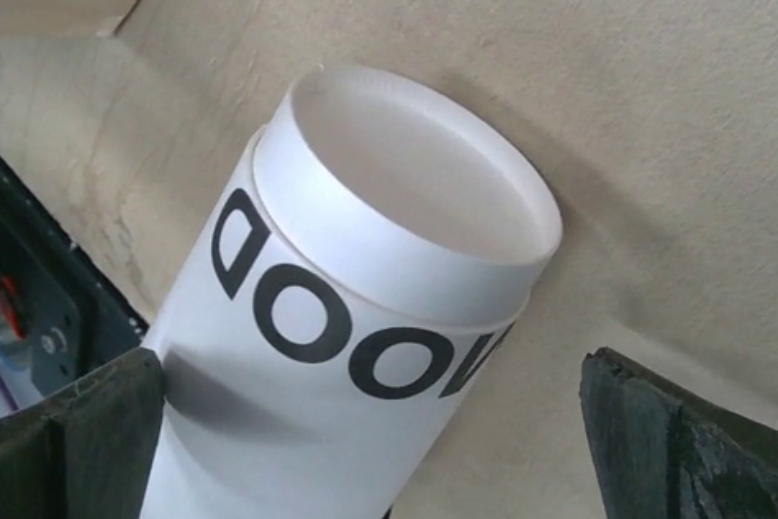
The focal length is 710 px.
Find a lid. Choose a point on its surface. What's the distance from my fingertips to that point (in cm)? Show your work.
Where the fingertips would meet: pixel (372, 362), depth ~ 15.0 cm
Lid: pixel (408, 200), depth ~ 12.4 cm
Forward = object depth - fingertip depth = 12.4 - 15.0 = -2.6 cm
Right of the fingertips ~ 0.7 cm
Down from the fingertips ~ -3.1 cm
Total distance = sqrt(forward**2 + right**2 + down**2) = sqrt((-2.6)**2 + 0.7**2 + (-3.1)**2) = 4.1 cm
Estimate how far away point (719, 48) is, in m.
0.128
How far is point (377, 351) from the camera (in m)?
0.129
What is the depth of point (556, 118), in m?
0.154
